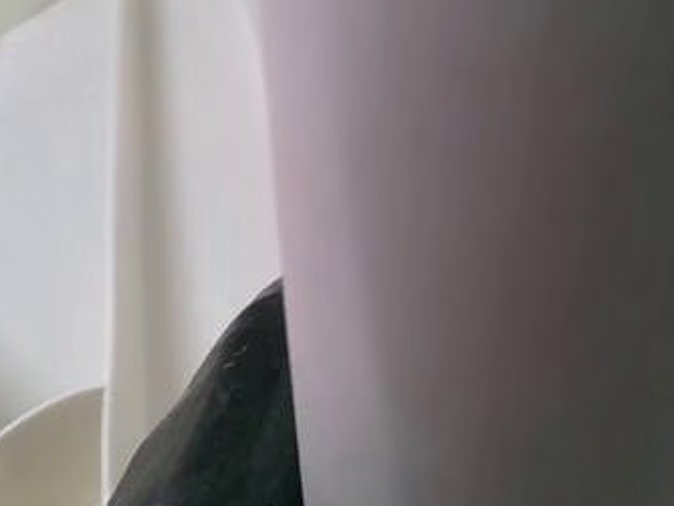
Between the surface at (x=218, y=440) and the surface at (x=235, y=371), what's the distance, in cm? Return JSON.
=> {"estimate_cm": 0.7}
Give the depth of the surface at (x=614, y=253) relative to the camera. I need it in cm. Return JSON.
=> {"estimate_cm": 4.9}
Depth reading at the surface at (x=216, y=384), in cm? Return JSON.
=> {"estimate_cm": 6.9}
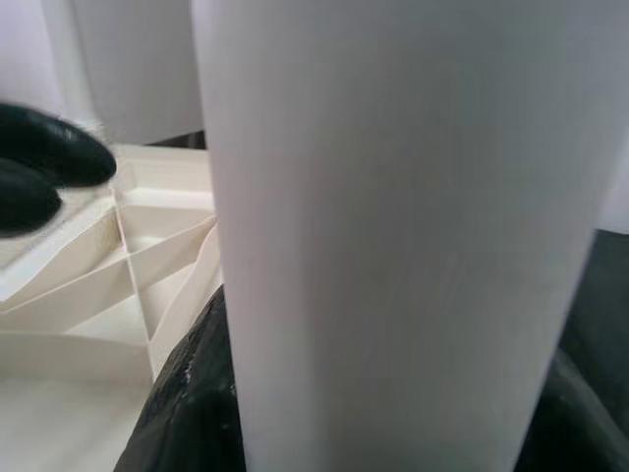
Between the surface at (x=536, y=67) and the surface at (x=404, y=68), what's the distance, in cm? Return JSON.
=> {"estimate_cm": 1.5}
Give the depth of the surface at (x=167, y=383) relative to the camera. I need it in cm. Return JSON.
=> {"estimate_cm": 6.1}
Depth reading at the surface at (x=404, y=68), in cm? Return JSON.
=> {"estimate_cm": 4.4}
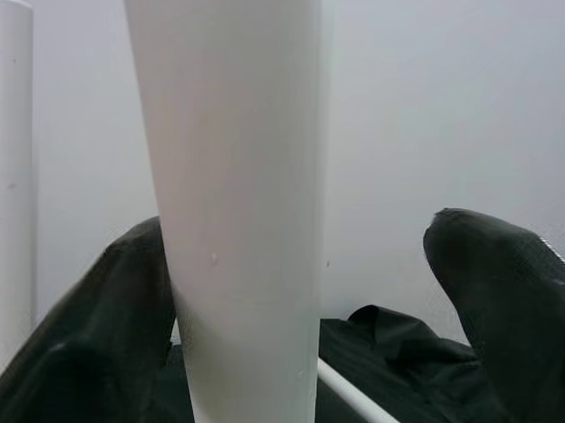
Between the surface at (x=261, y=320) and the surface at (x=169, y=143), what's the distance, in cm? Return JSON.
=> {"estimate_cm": 3.9}
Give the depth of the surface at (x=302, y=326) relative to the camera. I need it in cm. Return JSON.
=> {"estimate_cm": 8.3}
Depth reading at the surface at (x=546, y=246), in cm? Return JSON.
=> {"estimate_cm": 7.1}
